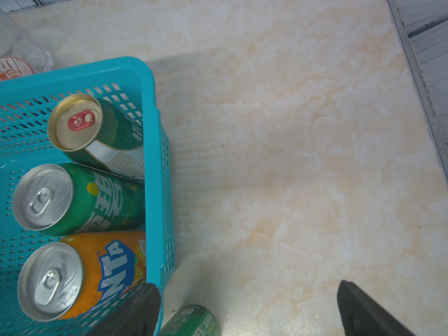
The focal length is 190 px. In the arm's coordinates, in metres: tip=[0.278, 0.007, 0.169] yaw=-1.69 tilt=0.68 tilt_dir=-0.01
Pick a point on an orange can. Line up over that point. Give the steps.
Orange can: pixel (84, 270)
Going straight down, the gripper lands at: (260, 246)
Gap right in the picture ≈ -0.137 m
Gap up in the picture ≈ -0.006 m
Picture right, in the arm's axes = (cos(yaw), sin(yaw)) = (cos(-1.69), sin(-1.69)) = (-0.119, -0.993)
Picture up, in the arm's axes = (-sin(yaw), cos(yaw)) = (0.993, -0.119)
Move = gap right × picture right + gap up × picture up = -0.137 × (-0.119, -0.993) + (-0.006) × (0.993, -0.119) = (0.010, 0.137) m
Target = tip + move = (0.278, 0.007) + (0.010, 0.137) = (0.288, 0.144) m
Distance to move = √(0.010² + 0.137²) = 0.137 m
Lined up already (within 0.02 m)? 0.137 ≥ 0.02, so no
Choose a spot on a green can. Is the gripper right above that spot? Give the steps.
Green can: pixel (69, 198)
Going straight down, the gripper lands at: (260, 246)
Gap right in the picture ≈ -0.160 m
Gap up in the picture ≈ 0.046 m
Picture right, in the arm's axes = (cos(yaw), sin(yaw)) = (cos(-1.69), sin(-1.69)) = (-0.119, -0.993)
Picture up, in the arm's axes = (-sin(yaw), cos(yaw)) = (0.993, -0.119)
Move = gap right × picture right + gap up × picture up = -0.160 × (-0.119, -0.993) + 0.046 × (0.993, -0.119) = (0.065, 0.153) m
Target = tip + move = (0.278, 0.007) + (0.065, 0.153) = (0.343, 0.160) m
Distance to move = √(0.065² + 0.153²) = 0.166 m
Lined up (within 0.02 m)? 0.166 ≥ 0.02, so no
